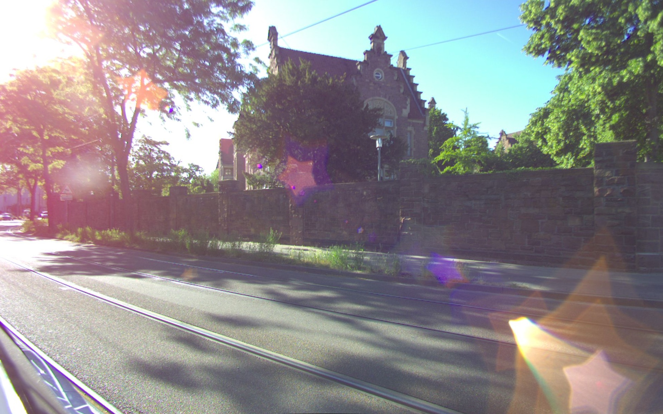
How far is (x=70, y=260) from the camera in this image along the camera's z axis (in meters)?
11.4

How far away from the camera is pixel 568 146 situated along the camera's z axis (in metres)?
15.2

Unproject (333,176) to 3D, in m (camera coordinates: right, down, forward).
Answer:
(0.37, -1.56, 19.12)

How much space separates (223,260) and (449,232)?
264 inches

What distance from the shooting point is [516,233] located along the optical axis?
8.73m

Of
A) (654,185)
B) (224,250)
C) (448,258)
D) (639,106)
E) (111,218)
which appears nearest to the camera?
(654,185)

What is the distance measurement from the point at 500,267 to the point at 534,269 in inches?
27.5

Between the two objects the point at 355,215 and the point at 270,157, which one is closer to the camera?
the point at 355,215

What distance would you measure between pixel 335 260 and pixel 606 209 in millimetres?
6183

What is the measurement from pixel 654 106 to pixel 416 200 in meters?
11.8

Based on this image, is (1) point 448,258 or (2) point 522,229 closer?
(2) point 522,229

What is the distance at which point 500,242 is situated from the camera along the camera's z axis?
29.4ft

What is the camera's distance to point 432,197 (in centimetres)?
1013

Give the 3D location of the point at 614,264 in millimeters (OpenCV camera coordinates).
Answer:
(6246, 1230, 7477)

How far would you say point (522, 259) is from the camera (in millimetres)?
8567

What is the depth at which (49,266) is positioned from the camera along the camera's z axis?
1010 centimetres

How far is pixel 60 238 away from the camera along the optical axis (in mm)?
20526

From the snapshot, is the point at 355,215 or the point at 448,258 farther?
the point at 355,215

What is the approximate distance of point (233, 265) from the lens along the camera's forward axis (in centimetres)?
1005

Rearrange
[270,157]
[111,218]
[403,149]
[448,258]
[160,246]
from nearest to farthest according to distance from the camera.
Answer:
[448,258] → [160,246] → [403,149] → [270,157] → [111,218]

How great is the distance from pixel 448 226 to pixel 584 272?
3256mm

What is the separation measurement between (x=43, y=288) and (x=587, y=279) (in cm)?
1078

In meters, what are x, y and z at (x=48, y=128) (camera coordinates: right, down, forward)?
(-18.83, -5.08, 23.32)
